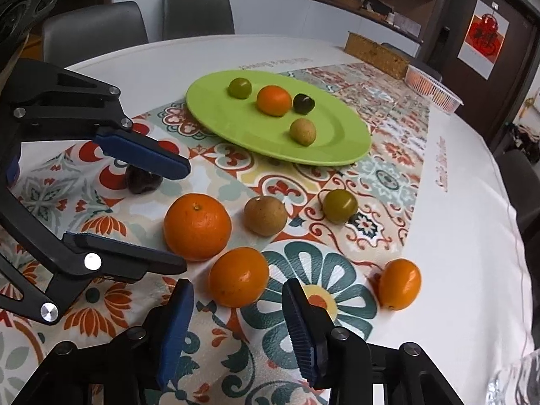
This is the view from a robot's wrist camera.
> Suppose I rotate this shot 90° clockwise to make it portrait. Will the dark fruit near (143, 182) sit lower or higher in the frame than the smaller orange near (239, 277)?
higher
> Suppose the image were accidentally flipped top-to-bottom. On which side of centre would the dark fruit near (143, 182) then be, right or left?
left
